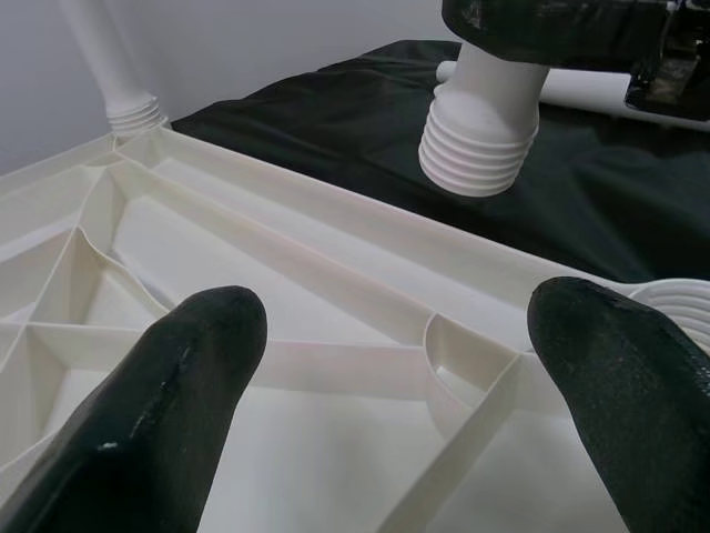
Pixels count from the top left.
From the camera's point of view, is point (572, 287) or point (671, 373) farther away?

point (572, 287)

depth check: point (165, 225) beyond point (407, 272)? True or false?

True

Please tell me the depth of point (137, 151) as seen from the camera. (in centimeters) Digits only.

36.6

